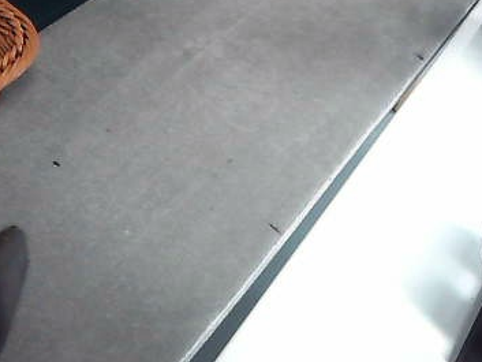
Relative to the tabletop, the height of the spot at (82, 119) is 0 cm.
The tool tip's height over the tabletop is 28 cm.
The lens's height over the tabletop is 40 cm.
